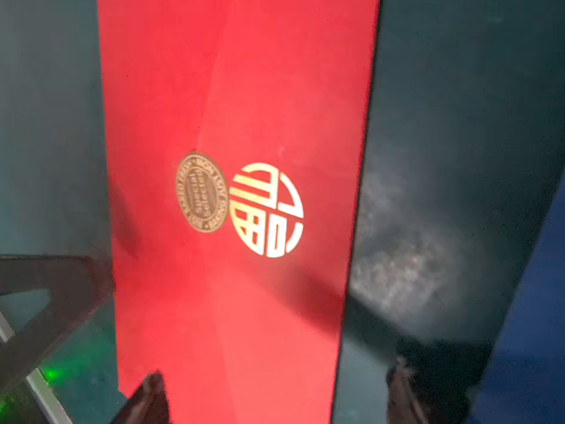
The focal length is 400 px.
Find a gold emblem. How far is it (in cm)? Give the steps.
Pixel: (268, 219)
Edge pixels: (266, 164), (266, 256)
Span in the image = 256 - 164 = 92 px
True span ≈ 2.5 cm
Distance from the camera = focal length × true span / span in the image = 400 × 2.5 / 92 = 10.9 cm
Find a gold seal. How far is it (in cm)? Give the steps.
Pixel: (201, 185)
Edge pixels: (202, 154), (202, 231)
Span in the image = 231 - 154 = 77 px
True span ≈ 2.4 cm
Distance from the camera = focal length × true span / span in the image = 400 × 2.4 / 77 = 12.5 cm
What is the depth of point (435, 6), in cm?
7.8
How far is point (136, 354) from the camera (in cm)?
17.3
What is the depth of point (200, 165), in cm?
12.6
